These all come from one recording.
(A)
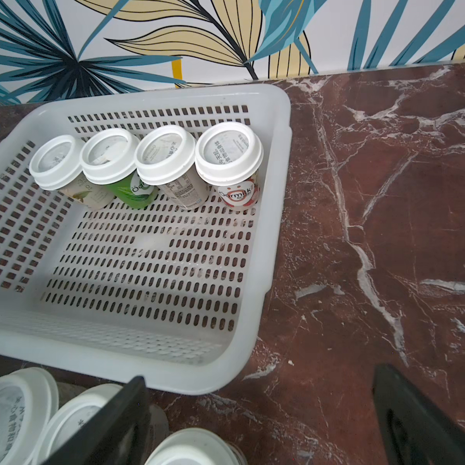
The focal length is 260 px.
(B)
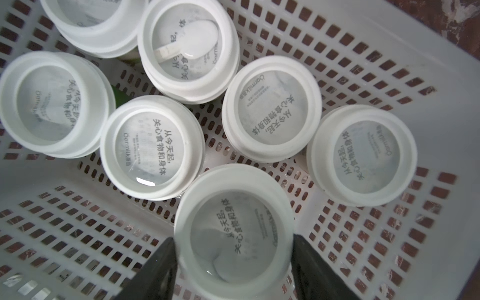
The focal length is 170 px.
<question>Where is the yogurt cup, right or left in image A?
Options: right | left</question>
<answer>left</answer>
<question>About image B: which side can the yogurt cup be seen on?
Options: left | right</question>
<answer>right</answer>
